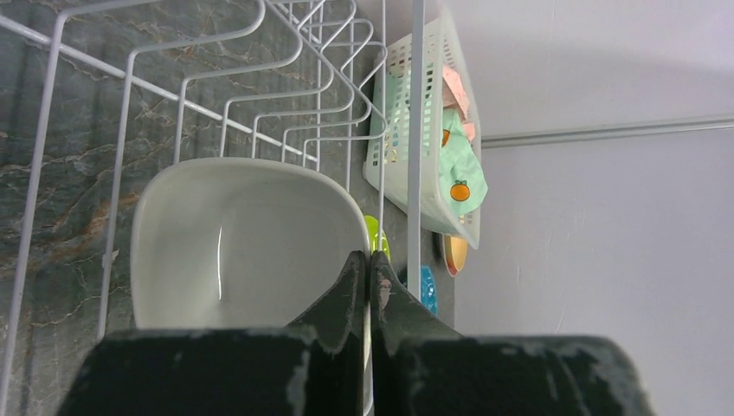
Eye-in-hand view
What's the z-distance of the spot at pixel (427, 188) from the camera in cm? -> 40.7 cm
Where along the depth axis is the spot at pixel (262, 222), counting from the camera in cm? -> 17.0 cm
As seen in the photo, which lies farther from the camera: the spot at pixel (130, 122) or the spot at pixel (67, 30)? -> the spot at pixel (130, 122)
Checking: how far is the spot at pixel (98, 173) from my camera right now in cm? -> 18.6 cm
